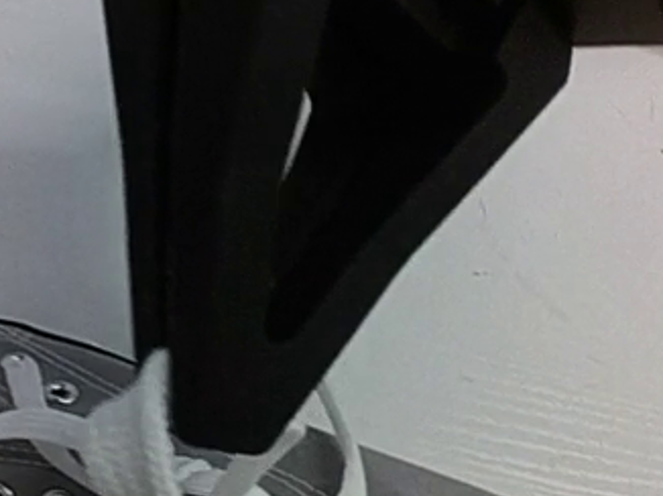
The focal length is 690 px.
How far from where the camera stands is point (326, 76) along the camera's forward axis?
107mm

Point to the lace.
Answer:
[151, 438]

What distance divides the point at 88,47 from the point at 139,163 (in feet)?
0.932

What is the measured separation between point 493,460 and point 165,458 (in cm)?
16.2

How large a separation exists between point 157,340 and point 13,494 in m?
0.096

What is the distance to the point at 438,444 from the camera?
217 millimetres

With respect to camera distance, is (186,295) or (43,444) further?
(43,444)

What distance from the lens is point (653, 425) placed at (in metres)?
0.230

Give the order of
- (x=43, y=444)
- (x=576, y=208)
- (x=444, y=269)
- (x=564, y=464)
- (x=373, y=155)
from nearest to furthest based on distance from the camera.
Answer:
(x=373, y=155) < (x=43, y=444) < (x=564, y=464) < (x=444, y=269) < (x=576, y=208)

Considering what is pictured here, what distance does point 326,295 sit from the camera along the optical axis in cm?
8.8

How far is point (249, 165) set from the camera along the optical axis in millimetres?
74

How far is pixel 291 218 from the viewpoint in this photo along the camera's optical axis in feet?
0.324

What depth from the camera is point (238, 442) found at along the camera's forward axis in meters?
0.084

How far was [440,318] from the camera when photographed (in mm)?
249

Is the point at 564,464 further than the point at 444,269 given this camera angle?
No

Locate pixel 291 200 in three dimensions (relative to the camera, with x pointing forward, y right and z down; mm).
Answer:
(101, -6, -7)

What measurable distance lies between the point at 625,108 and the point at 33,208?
11.92 inches

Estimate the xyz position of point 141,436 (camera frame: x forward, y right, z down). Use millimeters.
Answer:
(76, -22, 22)
